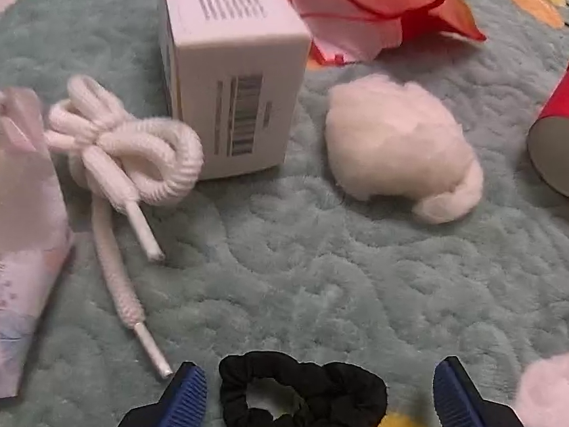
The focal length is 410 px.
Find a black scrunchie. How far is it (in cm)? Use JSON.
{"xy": [303, 406], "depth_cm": 11.2}
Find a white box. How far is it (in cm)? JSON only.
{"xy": [234, 64], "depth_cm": 10.8}
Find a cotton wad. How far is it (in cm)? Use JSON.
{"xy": [398, 149], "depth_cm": 14.8}
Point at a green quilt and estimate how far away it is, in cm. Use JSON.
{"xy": [319, 281], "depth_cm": 14.3}
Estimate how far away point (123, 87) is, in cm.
16.8
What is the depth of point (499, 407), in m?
0.089
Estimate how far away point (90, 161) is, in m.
0.109
